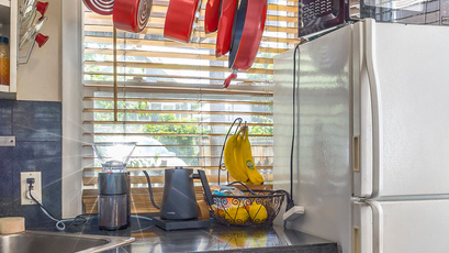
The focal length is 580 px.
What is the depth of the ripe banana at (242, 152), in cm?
227.1
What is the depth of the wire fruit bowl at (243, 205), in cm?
209.8
